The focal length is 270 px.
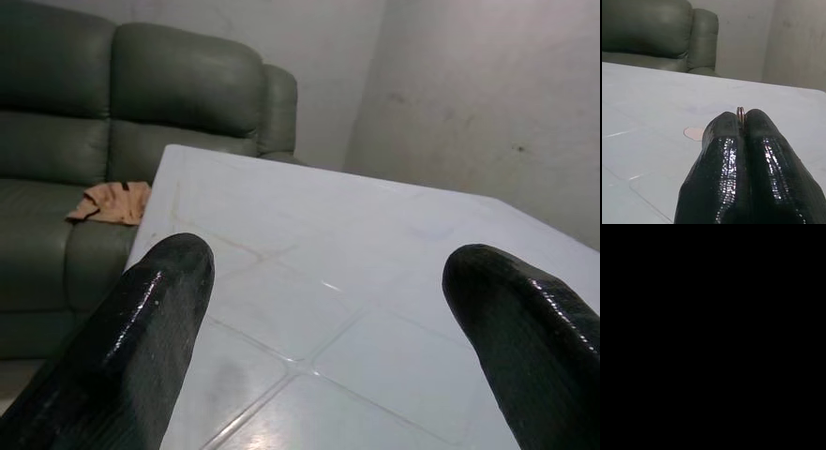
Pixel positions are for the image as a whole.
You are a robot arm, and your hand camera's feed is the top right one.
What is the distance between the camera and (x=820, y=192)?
0.07 meters

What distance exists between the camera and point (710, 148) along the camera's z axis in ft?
0.24

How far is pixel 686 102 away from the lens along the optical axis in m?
0.61

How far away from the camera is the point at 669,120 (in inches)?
19.80

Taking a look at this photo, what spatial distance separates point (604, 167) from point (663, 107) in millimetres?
224

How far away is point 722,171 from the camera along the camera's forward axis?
0.211 ft

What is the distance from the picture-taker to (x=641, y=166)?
0.36 m

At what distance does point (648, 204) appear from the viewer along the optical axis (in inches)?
11.78

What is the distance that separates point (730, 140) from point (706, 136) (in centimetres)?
1.8

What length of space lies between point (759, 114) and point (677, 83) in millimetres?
727

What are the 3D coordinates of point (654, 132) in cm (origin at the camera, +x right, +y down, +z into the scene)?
(-10.0, 3.3, 45.4)

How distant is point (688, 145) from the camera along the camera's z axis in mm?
427

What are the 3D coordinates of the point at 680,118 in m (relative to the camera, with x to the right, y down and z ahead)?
(-0.065, 0.011, 0.519)

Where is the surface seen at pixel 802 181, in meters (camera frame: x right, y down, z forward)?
(0.021, 0.017, 0.065)

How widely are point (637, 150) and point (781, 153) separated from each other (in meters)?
0.35

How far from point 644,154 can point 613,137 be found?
69 mm

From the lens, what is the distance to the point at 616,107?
1.713ft
